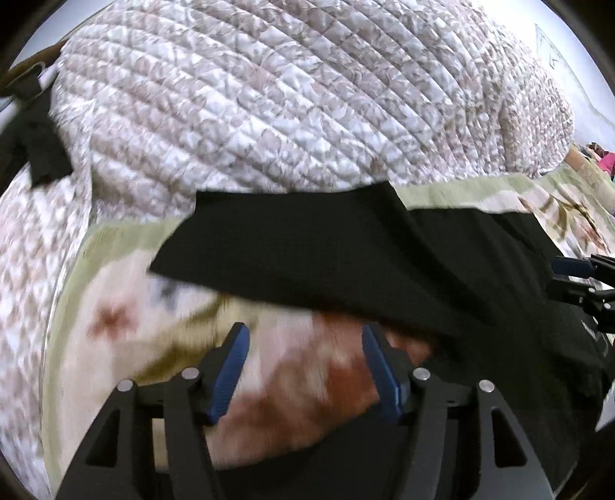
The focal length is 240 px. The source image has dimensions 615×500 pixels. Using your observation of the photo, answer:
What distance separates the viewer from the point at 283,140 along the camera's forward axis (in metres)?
0.306

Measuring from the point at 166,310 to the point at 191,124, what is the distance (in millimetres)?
247

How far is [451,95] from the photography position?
25.8 centimetres

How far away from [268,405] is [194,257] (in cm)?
17.6

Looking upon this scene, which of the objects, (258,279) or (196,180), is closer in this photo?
(258,279)

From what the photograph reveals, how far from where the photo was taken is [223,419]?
5.74 inches

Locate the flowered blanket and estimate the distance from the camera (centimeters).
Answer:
(115, 346), 16.4 centimeters

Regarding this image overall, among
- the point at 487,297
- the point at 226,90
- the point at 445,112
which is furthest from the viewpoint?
the point at 445,112

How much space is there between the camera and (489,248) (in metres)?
0.232

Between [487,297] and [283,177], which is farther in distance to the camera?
[283,177]

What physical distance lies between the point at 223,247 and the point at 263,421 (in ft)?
0.599

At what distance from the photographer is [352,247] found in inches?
9.04

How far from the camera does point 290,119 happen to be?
0.964 feet

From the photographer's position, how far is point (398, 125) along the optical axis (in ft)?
1.020

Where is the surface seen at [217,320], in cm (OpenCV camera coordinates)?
(-7.8, 5.1, 20.0)

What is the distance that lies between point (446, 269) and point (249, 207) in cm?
24.0

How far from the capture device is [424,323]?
174 mm

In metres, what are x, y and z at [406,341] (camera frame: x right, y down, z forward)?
(0.083, 0.062, 0.172)
